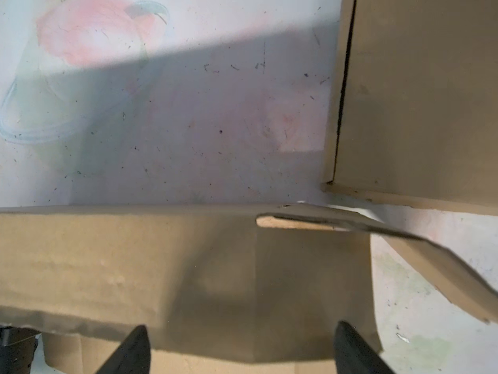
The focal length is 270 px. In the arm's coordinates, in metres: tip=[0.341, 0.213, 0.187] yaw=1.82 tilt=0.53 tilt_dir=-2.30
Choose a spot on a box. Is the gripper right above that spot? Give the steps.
Box: at (241, 281)
Going straight down, the gripper lands at: (235, 338)
Error right in the picture ≈ 0.003 m
Error up in the picture ≈ 0.020 m
Picture right, in the arm's axes = (cos(yaw), sin(yaw)) = (cos(1.82), sin(1.82)) = (-0.247, 0.969)
Picture up, in the arm's axes = (-sin(yaw), cos(yaw)) = (-0.969, -0.247)
Move = error right * picture right + error up * picture up = 0.003 * (-0.247, 0.969) + 0.020 * (-0.969, -0.247) = (-0.020, -0.002) m
Target = tip + move = (0.341, 0.213) + (-0.020, -0.002) = (0.321, 0.211) m
Length of the move = sqrt((-0.020)^2 + (-0.002)^2) = 0.02010 m
Lined up (within 0.02 m)? 0.02010 >= 0.02, so no
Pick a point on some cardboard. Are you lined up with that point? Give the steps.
Cardboard: at (470, 123)
Going straight down, the gripper lands at: (235, 338)
Error right in the picture ≈ 0.119 m
Error up in the picture ≈ 0.085 m
Picture right, in the arm's axes = (cos(yaw), sin(yaw)) = (cos(1.82), sin(1.82)) = (-0.247, 0.969)
Picture up, in the arm's axes = (-sin(yaw), cos(yaw)) = (-0.969, -0.247)
Move = error right * picture right + error up * picture up = 0.119 * (-0.247, 0.969) + 0.085 * (-0.969, -0.247) = (-0.112, 0.094) m
Target = tip + move = (0.341, 0.213) + (-0.112, 0.094) = (0.229, 0.307) m
Length of the move = sqrt((-0.112)^2 + 0.094^2) = 0.146 m
Lined up (within 0.02 m)? 0.146 >= 0.02, so no
